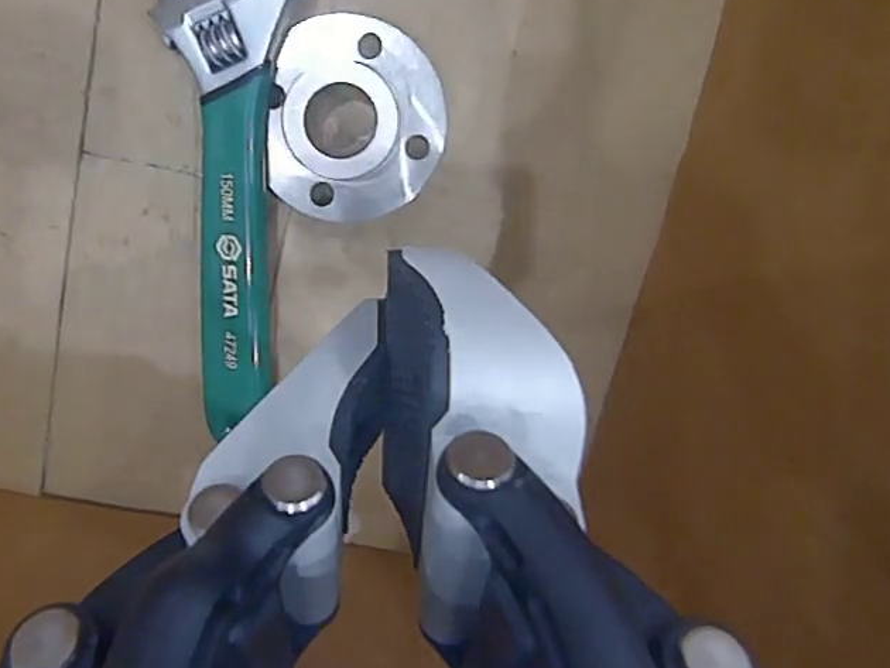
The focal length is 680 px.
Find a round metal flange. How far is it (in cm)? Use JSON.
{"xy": [329, 95], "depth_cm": 17.7}
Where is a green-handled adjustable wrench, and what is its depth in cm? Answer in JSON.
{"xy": [229, 21], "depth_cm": 17.1}
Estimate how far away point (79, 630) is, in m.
0.071
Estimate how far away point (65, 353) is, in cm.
20.6
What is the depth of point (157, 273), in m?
0.202
